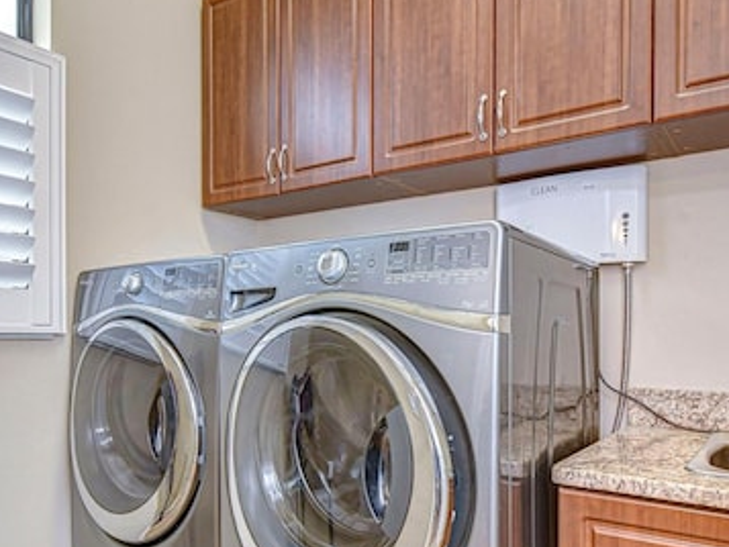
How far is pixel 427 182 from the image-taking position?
2028 millimetres

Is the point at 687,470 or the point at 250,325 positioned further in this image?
the point at 250,325

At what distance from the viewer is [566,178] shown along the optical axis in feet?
6.14

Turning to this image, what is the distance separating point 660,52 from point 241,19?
146cm

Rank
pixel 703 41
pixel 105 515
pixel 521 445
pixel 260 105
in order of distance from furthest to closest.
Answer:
1. pixel 260 105
2. pixel 105 515
3. pixel 703 41
4. pixel 521 445

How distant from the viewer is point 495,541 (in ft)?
3.43

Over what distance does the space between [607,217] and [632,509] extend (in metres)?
0.92

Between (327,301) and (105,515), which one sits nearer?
(327,301)

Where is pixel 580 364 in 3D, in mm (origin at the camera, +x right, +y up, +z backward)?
(572, -243, -1587)

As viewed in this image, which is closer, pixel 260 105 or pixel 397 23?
pixel 397 23

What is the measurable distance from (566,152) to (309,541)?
1184 millimetres

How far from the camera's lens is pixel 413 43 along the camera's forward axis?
181cm

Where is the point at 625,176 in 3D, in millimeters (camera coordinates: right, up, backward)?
(750, 272, -1767)

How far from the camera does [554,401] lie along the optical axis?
1.36m

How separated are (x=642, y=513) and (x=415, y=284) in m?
0.60

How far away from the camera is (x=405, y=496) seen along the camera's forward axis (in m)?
1.12

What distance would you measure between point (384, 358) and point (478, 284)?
0.23 meters

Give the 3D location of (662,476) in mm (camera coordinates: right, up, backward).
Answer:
(563, -385, -1116)

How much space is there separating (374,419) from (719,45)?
3.57ft

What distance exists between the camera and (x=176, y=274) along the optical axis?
1.60 meters

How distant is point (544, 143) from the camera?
1583 mm

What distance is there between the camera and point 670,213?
1737mm

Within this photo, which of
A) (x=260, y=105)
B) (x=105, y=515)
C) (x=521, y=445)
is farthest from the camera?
(x=260, y=105)
